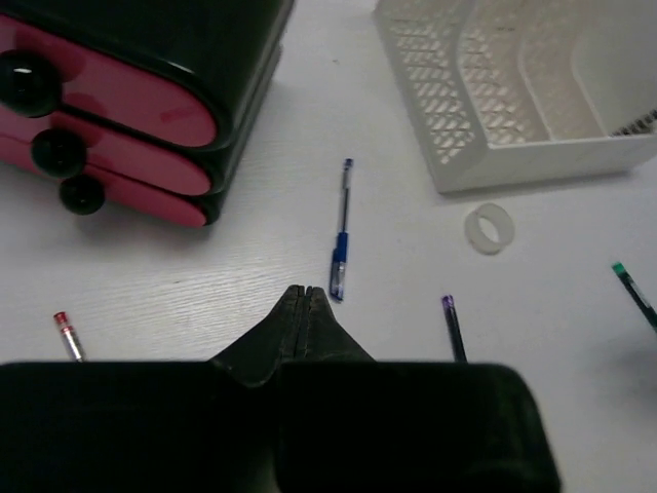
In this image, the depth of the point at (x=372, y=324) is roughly 0.371 m.
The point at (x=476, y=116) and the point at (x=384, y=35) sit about 0.198 m from each other.
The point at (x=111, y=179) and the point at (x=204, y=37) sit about 0.143 m from each other.
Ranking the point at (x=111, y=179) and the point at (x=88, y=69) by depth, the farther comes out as the point at (x=111, y=179).
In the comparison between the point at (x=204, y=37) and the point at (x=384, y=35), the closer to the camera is the point at (x=204, y=37).
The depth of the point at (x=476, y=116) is 0.378 m.
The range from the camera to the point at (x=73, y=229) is 0.322 m.
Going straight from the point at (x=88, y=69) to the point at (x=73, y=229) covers 0.173 m.
